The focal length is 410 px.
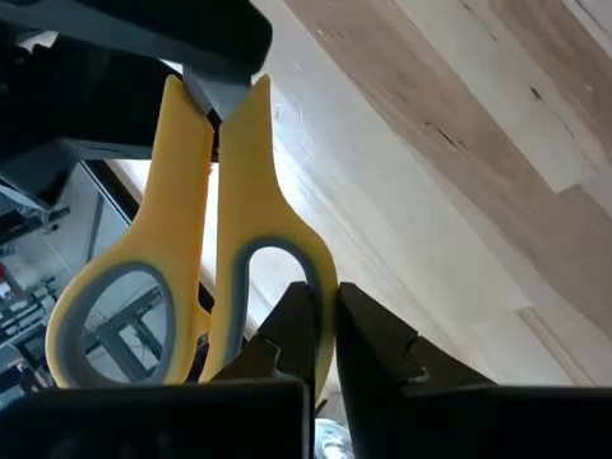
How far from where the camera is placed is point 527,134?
0.588 feet

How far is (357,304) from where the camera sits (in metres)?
0.09

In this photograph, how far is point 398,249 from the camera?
0.26 m

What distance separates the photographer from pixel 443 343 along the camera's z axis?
0.27 m

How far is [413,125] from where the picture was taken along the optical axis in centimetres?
21.1

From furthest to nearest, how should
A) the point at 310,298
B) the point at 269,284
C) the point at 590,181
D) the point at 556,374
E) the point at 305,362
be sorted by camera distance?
the point at 269,284 > the point at 556,374 > the point at 590,181 > the point at 310,298 > the point at 305,362

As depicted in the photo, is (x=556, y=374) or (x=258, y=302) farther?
(x=258, y=302)

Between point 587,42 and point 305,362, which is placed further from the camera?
point 587,42

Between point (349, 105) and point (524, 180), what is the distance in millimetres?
97

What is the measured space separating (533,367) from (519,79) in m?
0.16

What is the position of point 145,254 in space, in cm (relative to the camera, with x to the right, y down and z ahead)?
(-3.7, 0.6, 9.4)

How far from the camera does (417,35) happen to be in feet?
0.62

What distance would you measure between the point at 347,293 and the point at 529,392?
6.2 cm

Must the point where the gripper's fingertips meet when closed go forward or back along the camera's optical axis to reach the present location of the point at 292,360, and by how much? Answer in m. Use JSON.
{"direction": "back", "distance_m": 0.044}

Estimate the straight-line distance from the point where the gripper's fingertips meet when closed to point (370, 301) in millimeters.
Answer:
18

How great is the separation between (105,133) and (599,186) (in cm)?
20.1

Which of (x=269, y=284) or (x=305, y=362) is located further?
(x=269, y=284)

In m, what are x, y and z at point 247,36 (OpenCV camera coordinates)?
(-0.013, -0.044, 0.093)

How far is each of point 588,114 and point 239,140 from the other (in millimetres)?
141

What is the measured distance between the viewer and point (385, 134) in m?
0.22

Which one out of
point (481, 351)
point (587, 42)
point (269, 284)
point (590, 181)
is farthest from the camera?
point (269, 284)

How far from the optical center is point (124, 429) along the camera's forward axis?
35mm

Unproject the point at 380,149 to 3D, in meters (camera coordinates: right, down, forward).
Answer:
(0.041, -0.044, 0.231)

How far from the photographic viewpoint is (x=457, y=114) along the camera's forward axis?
0.19 m

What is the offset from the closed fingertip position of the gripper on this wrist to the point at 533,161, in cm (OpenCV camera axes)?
(9.2, -5.0, 7.3)

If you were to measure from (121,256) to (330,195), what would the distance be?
0.631 ft

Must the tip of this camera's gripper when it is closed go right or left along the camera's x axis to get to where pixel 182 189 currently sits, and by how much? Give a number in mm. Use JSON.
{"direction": "left", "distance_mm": 38}
